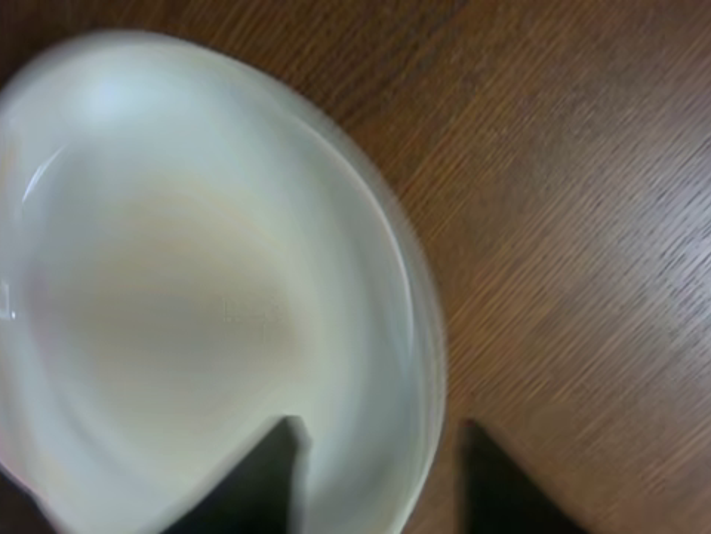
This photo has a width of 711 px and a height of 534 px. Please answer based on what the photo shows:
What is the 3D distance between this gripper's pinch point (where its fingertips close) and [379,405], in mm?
112

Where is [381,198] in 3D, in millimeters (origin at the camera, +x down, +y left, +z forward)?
(-27, -11, 189)

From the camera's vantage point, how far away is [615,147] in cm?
17.9

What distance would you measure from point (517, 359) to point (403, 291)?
0.06m

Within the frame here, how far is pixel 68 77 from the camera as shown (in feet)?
0.56

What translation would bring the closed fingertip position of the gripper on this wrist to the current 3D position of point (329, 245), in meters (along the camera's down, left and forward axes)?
(-0.043, 0.014, 0.098)

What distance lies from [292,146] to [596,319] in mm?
140

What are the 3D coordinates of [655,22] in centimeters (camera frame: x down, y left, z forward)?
(-9.0, -11.0, 17.0)

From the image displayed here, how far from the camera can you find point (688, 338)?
188 mm

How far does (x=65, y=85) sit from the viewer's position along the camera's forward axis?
6.81 inches

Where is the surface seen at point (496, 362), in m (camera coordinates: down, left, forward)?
(0.040, -0.059, 0.198)

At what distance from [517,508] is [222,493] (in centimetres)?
3.8

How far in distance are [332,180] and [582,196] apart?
9.8 centimetres

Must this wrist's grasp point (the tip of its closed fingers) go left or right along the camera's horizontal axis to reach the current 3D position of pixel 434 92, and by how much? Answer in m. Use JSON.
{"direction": "right", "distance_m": 0.027}

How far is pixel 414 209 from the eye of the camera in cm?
19.1

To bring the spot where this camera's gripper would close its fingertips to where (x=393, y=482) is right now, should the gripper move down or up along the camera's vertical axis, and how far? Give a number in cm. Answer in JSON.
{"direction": "down", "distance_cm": 6.0}

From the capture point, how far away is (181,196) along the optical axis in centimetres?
19.5

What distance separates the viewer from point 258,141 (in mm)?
186

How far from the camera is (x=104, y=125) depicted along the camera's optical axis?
7.16 inches

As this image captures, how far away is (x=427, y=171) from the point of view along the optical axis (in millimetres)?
188

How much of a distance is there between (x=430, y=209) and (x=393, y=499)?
0.13 m
